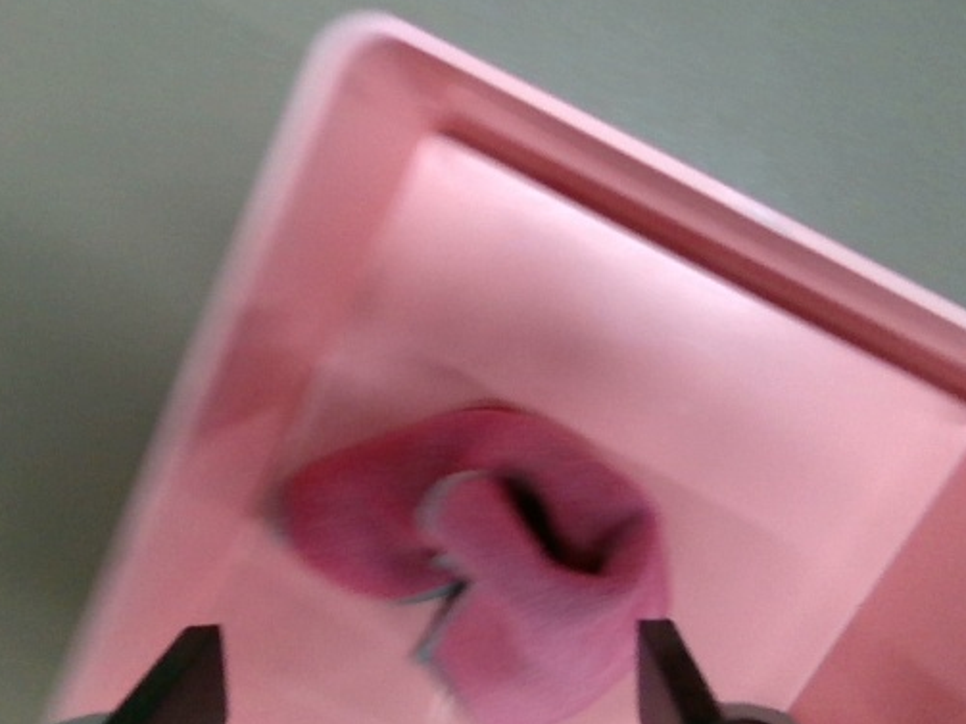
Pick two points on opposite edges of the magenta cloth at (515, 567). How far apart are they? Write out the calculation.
True size ≈ 12.1 cm
Edge pixels: (380, 438), (624, 671)
Size in the image = √((624 - 380)² + (671 - 438)²) = 337 px
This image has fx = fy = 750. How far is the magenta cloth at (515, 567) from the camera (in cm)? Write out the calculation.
Distance from the camera = focal length × true size / size in the image = 750 × 12.1 / 337 = 26.9 cm
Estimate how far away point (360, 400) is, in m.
0.273
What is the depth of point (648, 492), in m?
0.276
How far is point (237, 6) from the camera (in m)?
0.254
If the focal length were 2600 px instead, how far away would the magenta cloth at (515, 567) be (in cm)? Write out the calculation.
Distance from the camera = focal length × true size / size in the image = 2600 × 12.1 / 337 = 93.4 cm
